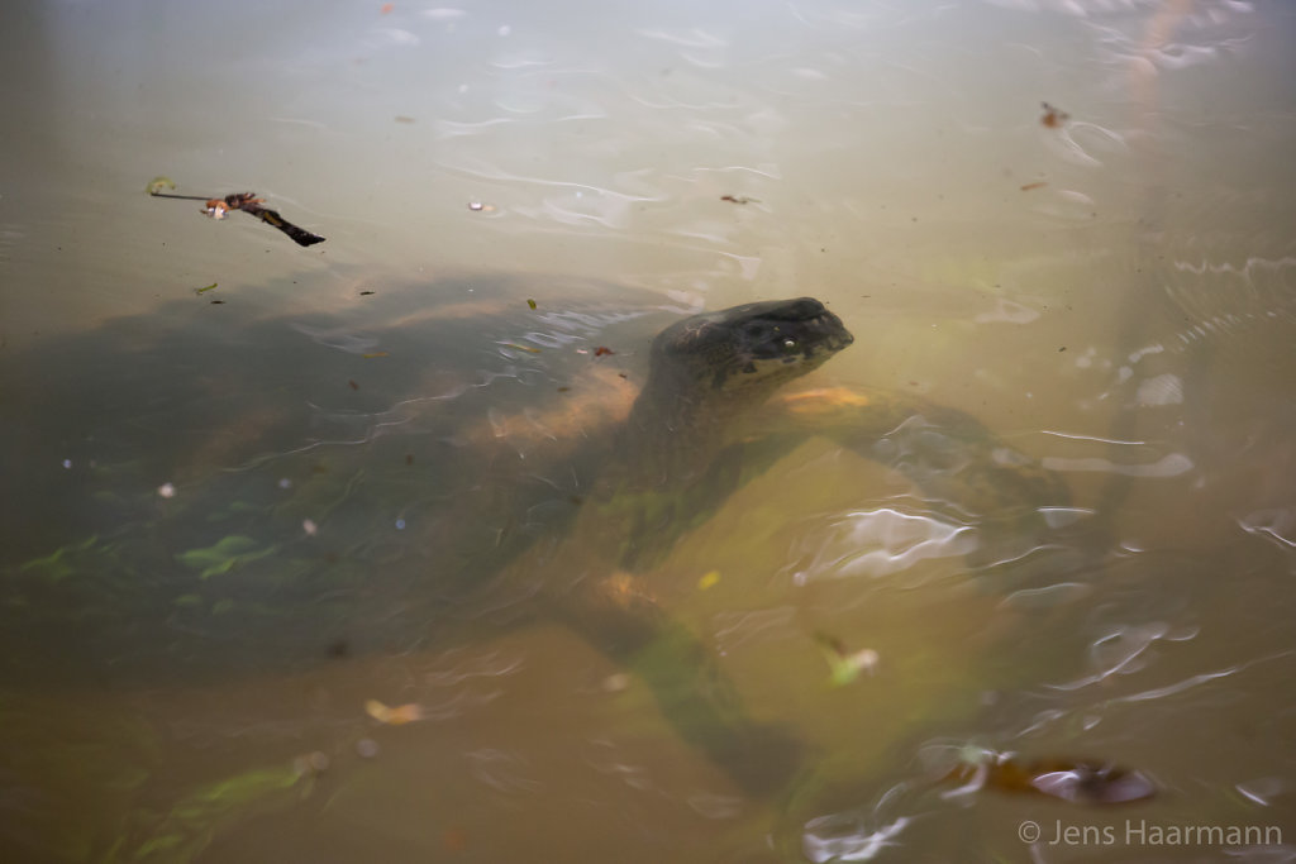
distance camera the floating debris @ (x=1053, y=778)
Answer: Around 379 mm.
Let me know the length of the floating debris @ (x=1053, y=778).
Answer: I'd put the floating debris @ (x=1053, y=778) at 88 mm.
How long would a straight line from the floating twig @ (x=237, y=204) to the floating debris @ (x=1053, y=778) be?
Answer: Looks like 621 mm.
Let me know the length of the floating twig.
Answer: About 131 mm, I think.
